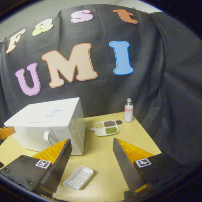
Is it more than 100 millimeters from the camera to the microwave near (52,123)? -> yes
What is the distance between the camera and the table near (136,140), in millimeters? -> about 428 millimeters
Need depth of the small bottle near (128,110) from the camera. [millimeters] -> about 560 millimeters
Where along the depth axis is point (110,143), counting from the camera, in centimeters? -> about 44.1 centimeters
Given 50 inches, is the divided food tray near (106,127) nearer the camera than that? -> yes
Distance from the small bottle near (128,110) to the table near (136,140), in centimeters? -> about 22.5 centimeters
